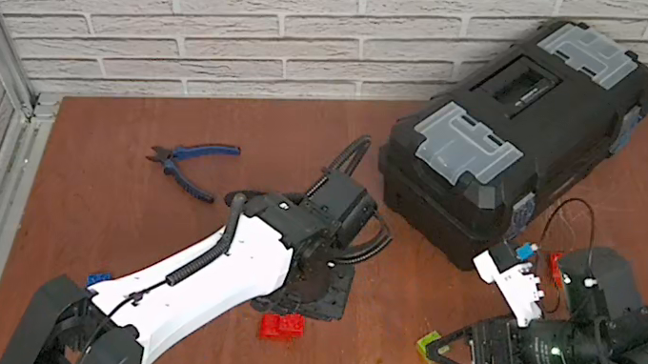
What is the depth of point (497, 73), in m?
1.03
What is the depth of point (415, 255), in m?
1.03
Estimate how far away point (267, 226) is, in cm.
62.3
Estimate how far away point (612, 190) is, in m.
1.11
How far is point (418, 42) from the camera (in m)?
1.18
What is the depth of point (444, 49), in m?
1.19
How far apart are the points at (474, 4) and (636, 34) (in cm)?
29.1
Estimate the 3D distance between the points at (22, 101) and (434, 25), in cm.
74.1
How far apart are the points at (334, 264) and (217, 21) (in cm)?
52.6
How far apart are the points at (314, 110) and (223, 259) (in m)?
0.69
